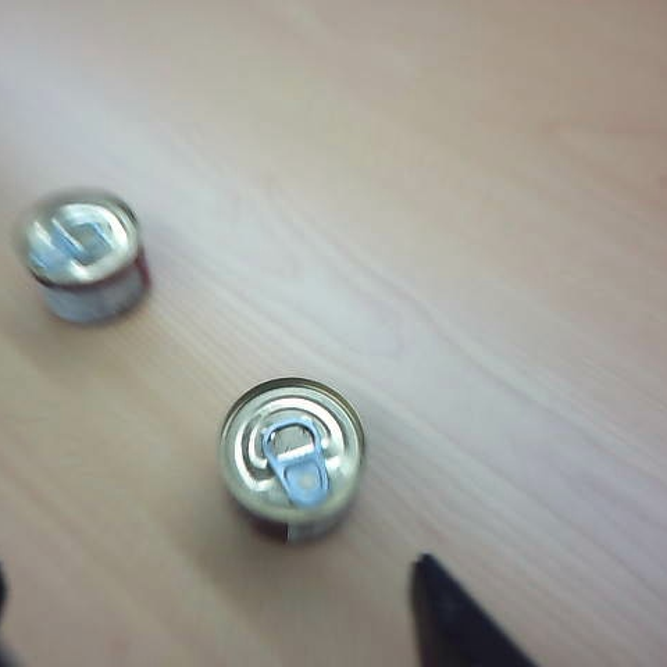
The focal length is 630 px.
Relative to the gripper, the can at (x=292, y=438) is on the right.
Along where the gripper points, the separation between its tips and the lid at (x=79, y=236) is 0.20 meters.
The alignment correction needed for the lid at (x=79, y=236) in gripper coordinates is 0.08 meters left and 0.03 meters down.
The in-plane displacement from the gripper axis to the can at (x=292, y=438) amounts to 0.02 meters right and 0.07 meters down.
